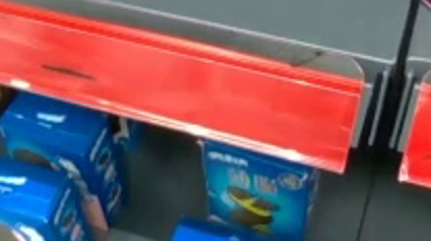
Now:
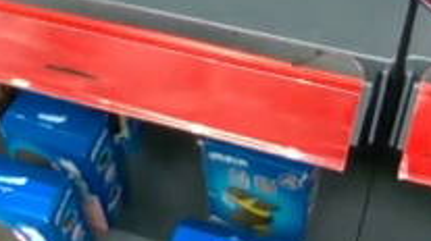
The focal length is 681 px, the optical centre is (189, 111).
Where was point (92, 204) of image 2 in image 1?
[91, 204]
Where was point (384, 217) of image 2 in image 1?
[384, 217]
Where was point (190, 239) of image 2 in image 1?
[190, 240]
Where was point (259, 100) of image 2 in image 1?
[258, 101]
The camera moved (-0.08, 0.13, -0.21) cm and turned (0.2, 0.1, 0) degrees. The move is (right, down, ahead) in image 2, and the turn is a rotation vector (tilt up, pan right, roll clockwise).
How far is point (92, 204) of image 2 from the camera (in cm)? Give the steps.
In image 1: (91, 204)
Lens distortion: small
With the camera's turn undone = (91, 204) rotated by (-0.2, -0.1, 0) degrees = (90, 206)
Parallax in x = 90 - 92 = -2 px, too small to triangulate
Depth by eye ≈ 62.8 cm
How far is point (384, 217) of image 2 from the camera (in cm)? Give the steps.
In image 1: (384, 217)
Lens distortion: small
With the camera's turn undone = (384, 217) rotated by (-0.2, -0.1, 0) degrees = (383, 219)
Parallax in y = 219 - 217 = 2 px, too small to triangulate
Depth by eye ≈ 67.6 cm
